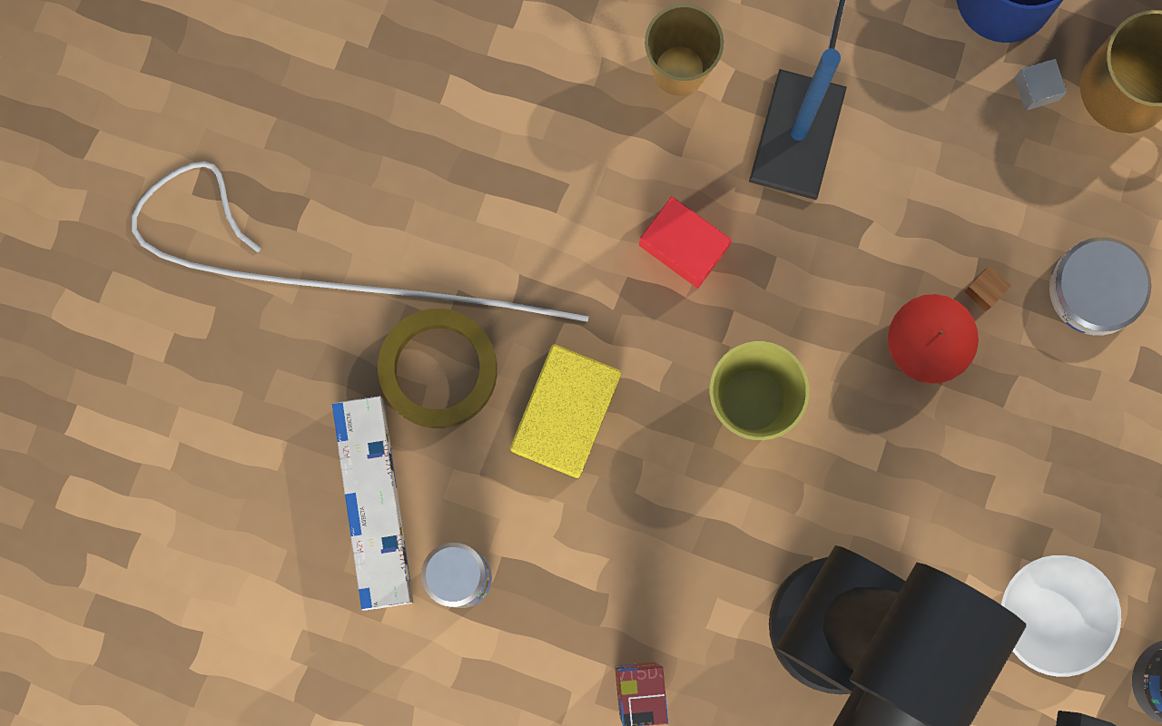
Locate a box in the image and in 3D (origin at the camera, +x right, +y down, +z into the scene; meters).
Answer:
(684, 242), at (0.092, -0.107, 1.864)

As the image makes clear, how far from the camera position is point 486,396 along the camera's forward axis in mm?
1863

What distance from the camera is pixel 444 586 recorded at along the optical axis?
173.2 centimetres

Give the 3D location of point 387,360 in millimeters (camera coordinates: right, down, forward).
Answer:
(-172, -2, 1867)

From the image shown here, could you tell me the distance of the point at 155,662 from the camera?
1858mm

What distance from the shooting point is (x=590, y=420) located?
6.096 ft

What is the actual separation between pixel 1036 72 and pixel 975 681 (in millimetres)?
645

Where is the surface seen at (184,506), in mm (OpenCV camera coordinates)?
(-354, 128, 1875)

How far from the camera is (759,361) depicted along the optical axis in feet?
6.100

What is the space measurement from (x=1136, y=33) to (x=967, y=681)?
27.39 inches

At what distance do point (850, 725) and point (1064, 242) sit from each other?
21.99 inches

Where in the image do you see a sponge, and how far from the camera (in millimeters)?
(566, 411), 1859 millimeters

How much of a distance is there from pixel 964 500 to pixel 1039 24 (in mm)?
433

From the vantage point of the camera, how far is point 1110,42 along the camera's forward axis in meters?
1.824

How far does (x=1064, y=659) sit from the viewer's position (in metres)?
1.845

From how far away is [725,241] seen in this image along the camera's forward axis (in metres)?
1.864
